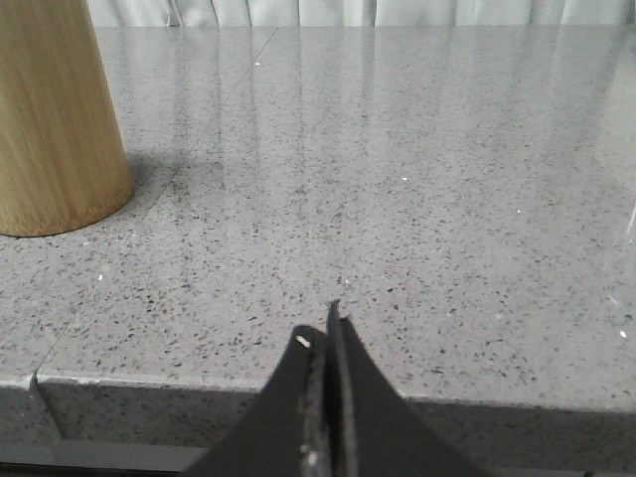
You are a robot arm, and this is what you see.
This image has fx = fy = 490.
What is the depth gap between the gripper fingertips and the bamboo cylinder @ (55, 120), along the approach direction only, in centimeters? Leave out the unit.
14.1

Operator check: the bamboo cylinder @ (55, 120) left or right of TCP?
left

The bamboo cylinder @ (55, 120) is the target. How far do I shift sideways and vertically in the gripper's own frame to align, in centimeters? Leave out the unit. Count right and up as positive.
[-12.9, 3.5]

